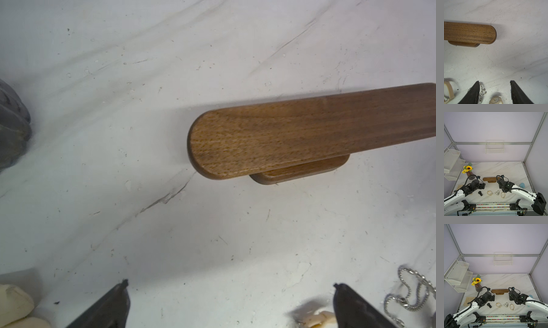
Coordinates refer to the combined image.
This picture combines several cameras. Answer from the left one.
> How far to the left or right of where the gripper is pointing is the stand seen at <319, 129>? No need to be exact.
7cm right, more or less.
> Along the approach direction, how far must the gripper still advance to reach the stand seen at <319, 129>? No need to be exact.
10cm or so.
